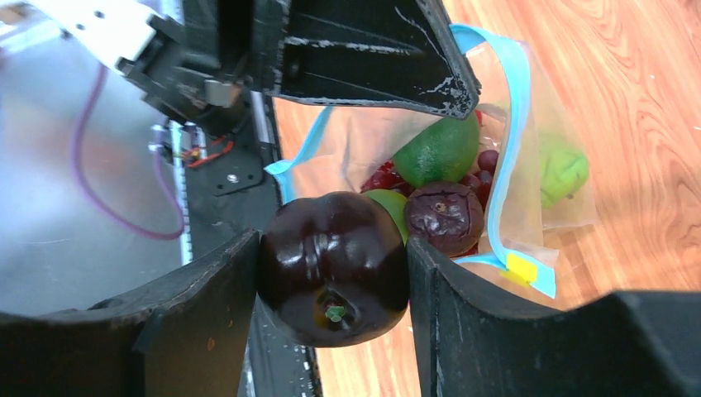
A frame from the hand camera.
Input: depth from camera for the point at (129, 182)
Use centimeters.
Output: around 46.5 centimeters
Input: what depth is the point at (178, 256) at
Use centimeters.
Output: around 42.2 centimeters
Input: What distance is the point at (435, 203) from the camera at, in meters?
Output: around 0.218 meters
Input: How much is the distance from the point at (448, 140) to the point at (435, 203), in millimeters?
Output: around 49 millimeters
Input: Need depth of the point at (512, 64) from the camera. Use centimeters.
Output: around 12.2 centimeters
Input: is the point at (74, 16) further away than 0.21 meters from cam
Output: yes
